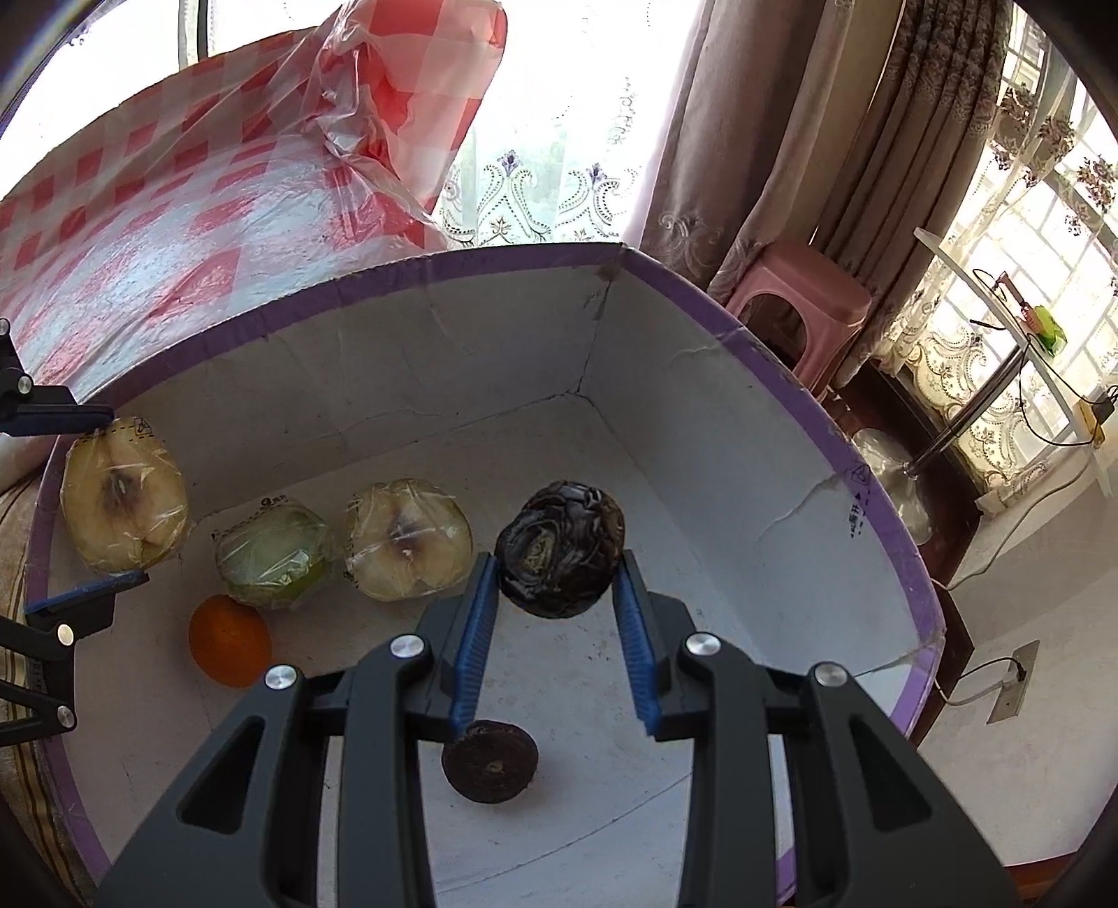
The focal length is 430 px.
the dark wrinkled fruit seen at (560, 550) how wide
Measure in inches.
About 1.5 inches
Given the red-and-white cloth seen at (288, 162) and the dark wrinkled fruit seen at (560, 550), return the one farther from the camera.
The red-and-white cloth
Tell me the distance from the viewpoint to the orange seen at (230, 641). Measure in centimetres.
About 13.6 centimetres
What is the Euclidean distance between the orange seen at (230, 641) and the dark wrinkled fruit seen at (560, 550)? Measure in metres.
About 0.157 metres
